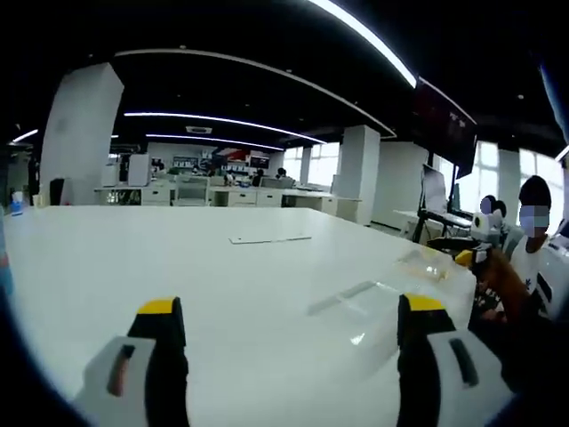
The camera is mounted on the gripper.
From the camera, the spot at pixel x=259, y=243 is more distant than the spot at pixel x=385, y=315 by 0.3 m.
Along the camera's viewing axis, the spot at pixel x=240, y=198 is 2.5 m out.
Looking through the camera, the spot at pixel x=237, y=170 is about 5.9 m away.
